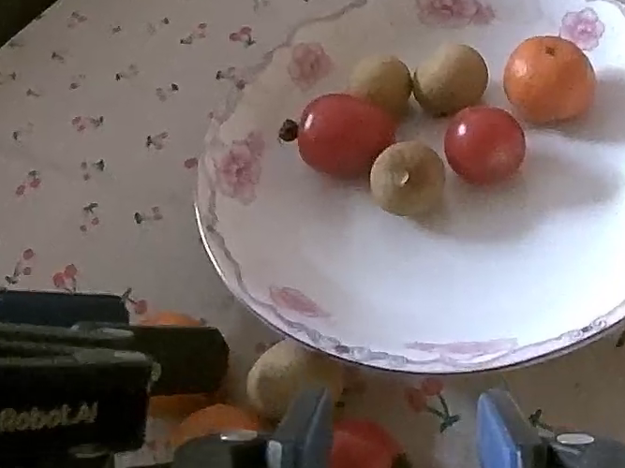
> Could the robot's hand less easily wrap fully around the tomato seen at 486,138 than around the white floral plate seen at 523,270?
no
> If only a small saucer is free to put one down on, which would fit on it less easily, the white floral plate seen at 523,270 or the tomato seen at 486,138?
the white floral plate
